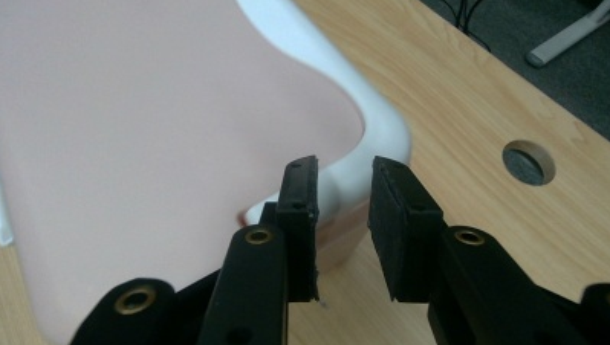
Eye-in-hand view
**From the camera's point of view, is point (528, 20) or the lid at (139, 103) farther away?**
point (528, 20)

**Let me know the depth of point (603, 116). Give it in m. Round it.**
1.09 m

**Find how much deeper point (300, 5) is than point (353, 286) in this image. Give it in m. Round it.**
0.14 m

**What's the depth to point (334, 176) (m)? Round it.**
0.14 m

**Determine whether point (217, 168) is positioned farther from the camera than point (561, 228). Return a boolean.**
false

